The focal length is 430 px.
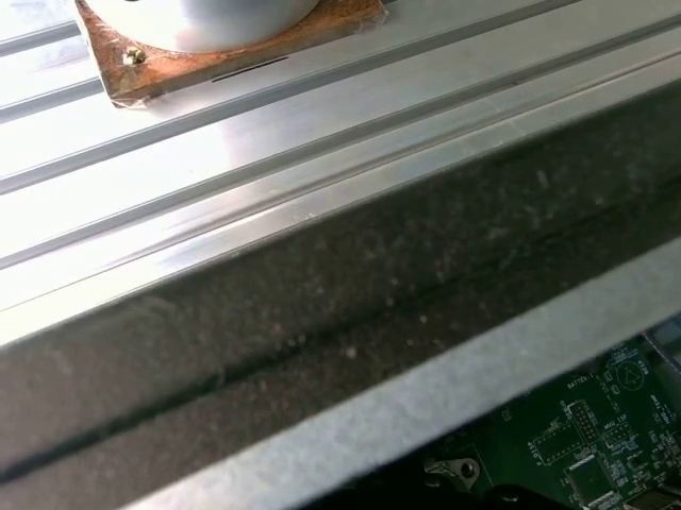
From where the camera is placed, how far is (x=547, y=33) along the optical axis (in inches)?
9.89

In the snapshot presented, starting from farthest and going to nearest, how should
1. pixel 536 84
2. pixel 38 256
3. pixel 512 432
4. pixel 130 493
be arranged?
pixel 536 84 > pixel 38 256 > pixel 512 432 > pixel 130 493

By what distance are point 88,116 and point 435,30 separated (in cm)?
19.7

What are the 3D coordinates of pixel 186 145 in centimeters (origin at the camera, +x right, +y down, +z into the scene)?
(-7.9, -5.9, 21.7)

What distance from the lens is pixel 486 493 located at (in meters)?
0.168

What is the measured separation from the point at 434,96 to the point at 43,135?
206 mm

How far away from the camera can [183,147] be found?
0.710 ft

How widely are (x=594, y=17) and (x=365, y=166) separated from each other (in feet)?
0.577

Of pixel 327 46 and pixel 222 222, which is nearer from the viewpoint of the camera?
pixel 222 222

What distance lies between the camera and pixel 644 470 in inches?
6.89

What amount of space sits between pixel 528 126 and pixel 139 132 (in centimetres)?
20.9

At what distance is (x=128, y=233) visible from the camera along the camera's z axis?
8.01 inches

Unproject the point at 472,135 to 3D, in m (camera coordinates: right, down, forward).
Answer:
(0.072, -0.068, 0.232)

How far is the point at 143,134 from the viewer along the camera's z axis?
216 mm

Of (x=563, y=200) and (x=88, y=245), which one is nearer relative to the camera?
(x=563, y=200)

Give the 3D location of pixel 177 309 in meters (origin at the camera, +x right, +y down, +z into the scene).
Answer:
(-0.012, 0.004, 0.030)

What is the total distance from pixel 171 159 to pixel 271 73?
0.236ft

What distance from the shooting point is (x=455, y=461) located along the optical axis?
16.9cm

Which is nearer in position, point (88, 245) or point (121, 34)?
point (88, 245)

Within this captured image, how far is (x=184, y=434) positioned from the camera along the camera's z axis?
0.097ft

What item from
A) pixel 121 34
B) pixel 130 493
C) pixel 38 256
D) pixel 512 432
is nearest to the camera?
pixel 130 493

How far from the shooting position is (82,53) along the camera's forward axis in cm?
22.4

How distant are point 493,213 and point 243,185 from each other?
0.193m
